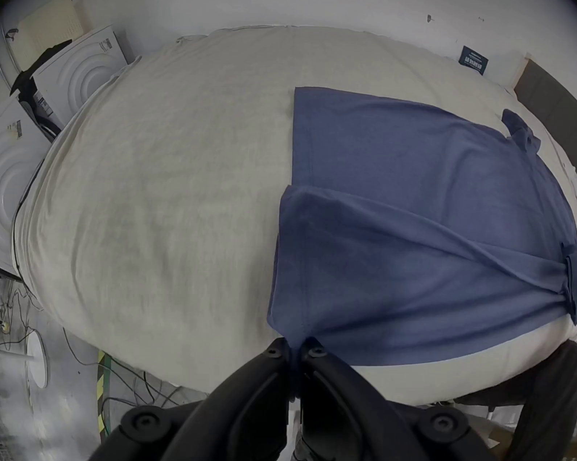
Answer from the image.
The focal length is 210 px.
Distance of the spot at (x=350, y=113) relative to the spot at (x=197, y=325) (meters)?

0.280 m or so.

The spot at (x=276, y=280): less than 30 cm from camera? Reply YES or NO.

YES

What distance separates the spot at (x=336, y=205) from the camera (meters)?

The spot at (x=336, y=205) sits about 0.163 m away.

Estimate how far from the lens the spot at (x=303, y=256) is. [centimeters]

Depth: 15.0 cm.

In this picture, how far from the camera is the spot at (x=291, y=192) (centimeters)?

18.0 cm or so.

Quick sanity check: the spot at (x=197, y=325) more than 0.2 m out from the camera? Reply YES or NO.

NO

